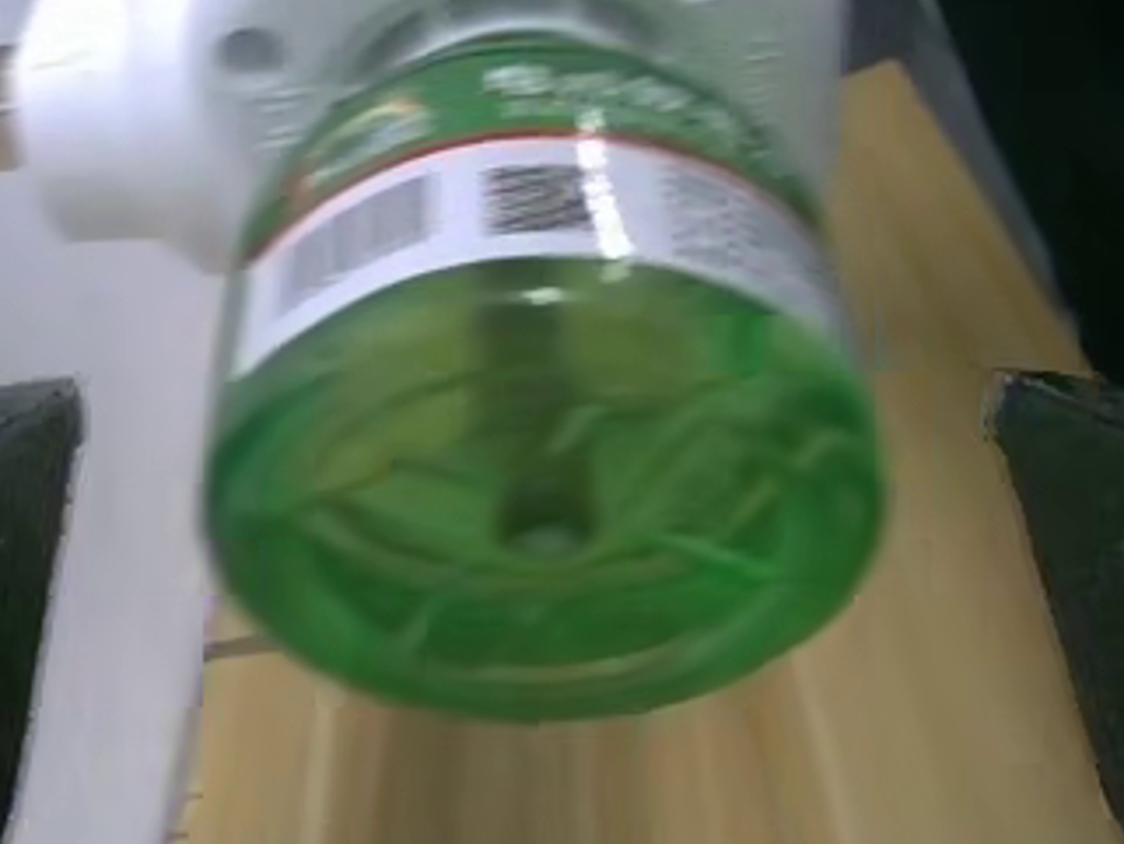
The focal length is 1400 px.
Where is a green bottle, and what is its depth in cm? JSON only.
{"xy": [540, 271], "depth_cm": 8.0}
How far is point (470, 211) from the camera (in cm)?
8.3
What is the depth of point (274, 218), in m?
0.097
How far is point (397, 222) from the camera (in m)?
0.085
